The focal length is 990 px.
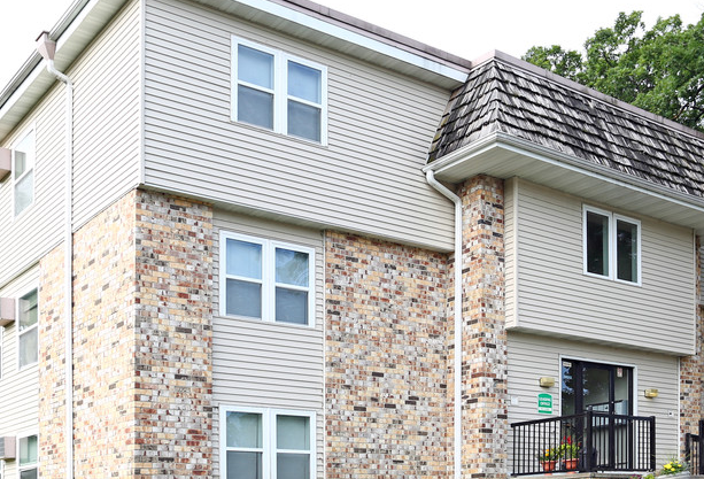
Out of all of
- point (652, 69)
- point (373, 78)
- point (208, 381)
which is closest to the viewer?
point (208, 381)

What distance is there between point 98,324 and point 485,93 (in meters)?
6.79

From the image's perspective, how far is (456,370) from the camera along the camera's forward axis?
1532 cm

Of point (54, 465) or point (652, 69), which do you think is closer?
point (54, 465)

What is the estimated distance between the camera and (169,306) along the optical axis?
1273cm

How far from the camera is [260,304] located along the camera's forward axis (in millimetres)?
13811

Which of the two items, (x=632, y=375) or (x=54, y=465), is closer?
(x=54, y=465)

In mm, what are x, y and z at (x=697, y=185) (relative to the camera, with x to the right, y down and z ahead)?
(6086, -953, 17691)

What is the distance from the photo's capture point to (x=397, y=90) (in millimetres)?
15739

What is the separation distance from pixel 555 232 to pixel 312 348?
464cm

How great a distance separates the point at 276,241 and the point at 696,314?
28.5 ft

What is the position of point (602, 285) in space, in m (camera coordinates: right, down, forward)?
(4.17, 0.77, 16.72)

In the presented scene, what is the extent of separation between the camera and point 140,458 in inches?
475

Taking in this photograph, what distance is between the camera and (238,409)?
1323 cm

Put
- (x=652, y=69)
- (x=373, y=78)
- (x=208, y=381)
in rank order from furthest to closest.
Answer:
1. (x=652, y=69)
2. (x=373, y=78)
3. (x=208, y=381)

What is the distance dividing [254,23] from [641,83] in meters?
17.4

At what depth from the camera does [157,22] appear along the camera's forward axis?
1313 centimetres

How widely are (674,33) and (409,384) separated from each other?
53.0ft

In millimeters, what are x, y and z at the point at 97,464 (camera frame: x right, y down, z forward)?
(-3355, 2960, 12999)

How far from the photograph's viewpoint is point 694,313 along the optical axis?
18.3 metres

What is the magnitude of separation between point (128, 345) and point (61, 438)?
2.67 m

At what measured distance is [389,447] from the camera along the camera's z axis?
14541 millimetres
